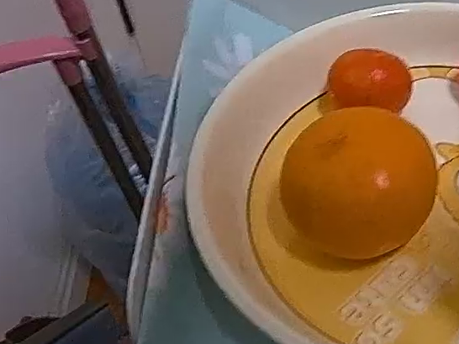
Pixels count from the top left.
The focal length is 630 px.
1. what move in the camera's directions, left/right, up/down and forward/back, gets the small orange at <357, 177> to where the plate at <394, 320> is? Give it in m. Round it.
0.01 m right / 0.05 m down / 0.01 m forward
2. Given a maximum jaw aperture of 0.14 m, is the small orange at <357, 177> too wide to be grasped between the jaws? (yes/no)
No
